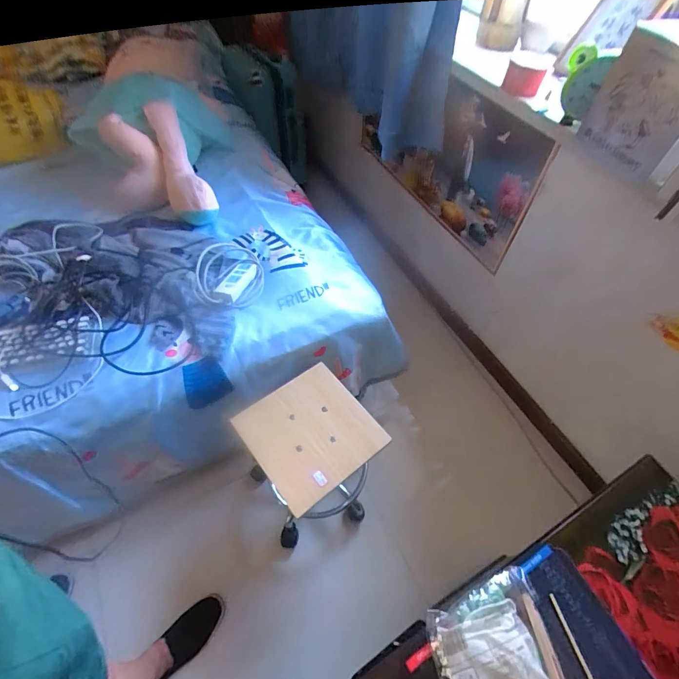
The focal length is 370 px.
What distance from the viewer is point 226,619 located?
1019mm

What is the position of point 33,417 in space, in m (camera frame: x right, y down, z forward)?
(-0.637, 0.165, 0.801)

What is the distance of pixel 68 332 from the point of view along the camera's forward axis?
890 millimetres

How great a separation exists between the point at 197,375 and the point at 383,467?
1.53m

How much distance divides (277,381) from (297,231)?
0.52 m

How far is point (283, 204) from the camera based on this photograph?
1.35 m

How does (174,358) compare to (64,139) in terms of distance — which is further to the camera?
(64,139)

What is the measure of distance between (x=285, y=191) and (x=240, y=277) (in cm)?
49.1

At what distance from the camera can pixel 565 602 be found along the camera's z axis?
45.0 cm

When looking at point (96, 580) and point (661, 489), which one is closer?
point (661, 489)

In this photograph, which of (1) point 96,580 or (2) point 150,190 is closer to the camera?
(1) point 96,580

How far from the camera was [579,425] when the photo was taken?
123.1 cm

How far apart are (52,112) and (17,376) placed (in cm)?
88.1

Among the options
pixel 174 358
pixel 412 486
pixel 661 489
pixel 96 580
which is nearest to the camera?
pixel 661 489

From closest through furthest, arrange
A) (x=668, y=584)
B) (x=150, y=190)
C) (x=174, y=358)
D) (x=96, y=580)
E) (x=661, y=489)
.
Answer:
1. (x=668, y=584)
2. (x=661, y=489)
3. (x=174, y=358)
4. (x=96, y=580)
5. (x=150, y=190)

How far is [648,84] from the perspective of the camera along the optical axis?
632mm

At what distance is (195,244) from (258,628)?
1.09 m

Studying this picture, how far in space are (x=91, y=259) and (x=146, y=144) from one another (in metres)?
0.41

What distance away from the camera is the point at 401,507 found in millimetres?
2148

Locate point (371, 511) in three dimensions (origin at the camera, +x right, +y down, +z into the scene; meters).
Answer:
(0.104, 0.552, 1.150)

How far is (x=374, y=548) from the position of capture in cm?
109.4

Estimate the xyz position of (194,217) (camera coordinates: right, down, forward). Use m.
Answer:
(-0.454, -0.384, 1.190)

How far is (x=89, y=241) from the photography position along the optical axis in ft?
3.36
